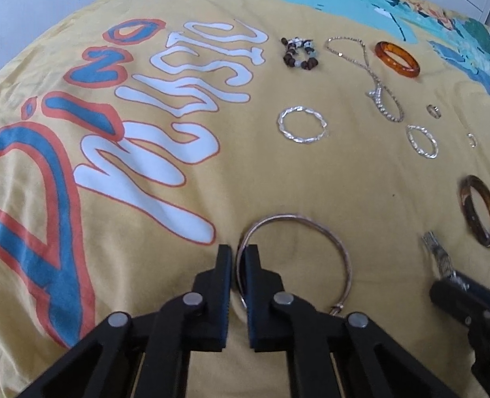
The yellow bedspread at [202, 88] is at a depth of 19cm.
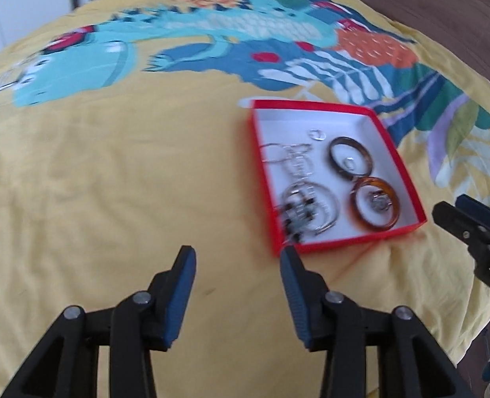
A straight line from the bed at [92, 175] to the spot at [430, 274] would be 46cm long.
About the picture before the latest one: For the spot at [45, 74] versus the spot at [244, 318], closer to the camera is the spot at [244, 318].
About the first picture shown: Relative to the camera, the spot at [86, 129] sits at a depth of 16cm.
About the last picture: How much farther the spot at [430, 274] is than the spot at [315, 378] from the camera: 6cm.
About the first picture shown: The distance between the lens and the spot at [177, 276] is 12cm.
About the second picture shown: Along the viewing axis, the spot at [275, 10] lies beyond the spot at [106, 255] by 47cm.
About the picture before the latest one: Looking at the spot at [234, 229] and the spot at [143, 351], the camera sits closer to the spot at [143, 351].
